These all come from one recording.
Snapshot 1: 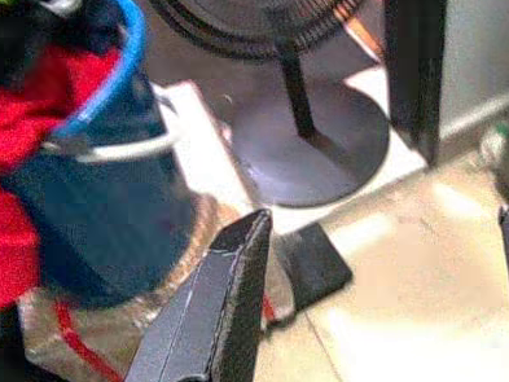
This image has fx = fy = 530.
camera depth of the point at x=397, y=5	77.9 cm.
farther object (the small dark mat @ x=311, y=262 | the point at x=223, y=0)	The small dark mat @ x=311, y=262.
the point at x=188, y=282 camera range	8.9 cm.
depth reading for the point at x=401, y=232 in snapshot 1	99.5 cm.
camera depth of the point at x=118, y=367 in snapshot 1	69.5 cm.
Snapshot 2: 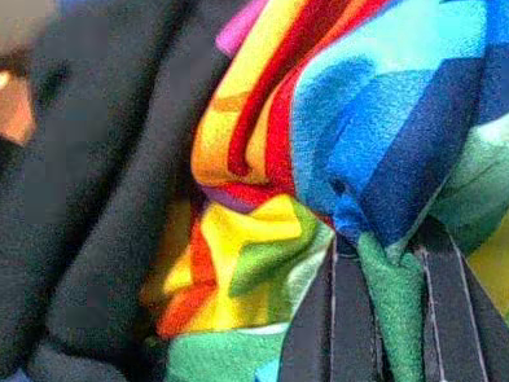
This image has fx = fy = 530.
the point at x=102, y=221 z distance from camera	11.2 cm.
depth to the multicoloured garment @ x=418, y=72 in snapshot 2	7.9 cm.
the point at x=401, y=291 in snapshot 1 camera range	92.0 cm.
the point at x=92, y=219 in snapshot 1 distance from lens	50.0 cm.
